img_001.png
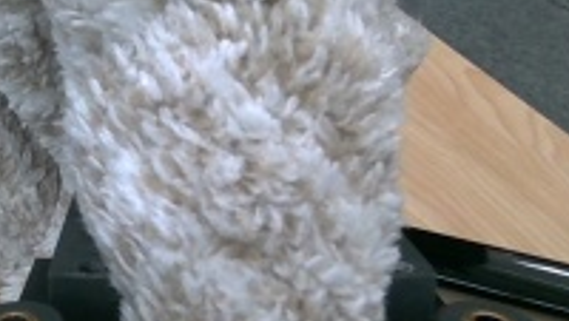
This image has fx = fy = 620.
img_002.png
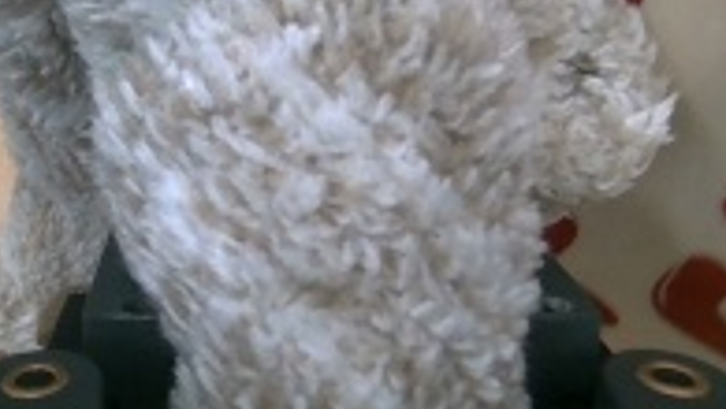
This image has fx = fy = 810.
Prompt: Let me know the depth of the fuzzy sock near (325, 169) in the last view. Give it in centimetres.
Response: 7.0 centimetres

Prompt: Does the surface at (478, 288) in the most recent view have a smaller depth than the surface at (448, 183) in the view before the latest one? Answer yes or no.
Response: yes

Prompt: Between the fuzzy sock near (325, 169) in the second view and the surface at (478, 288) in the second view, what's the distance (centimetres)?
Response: 1.7 centimetres

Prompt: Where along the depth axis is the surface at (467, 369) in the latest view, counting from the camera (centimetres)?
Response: 7.3 centimetres

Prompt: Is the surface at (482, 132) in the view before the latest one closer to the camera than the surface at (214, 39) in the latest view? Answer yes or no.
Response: no

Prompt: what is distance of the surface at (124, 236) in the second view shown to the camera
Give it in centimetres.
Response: 7.6 centimetres

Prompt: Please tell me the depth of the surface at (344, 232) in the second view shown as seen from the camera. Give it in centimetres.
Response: 7.0 centimetres

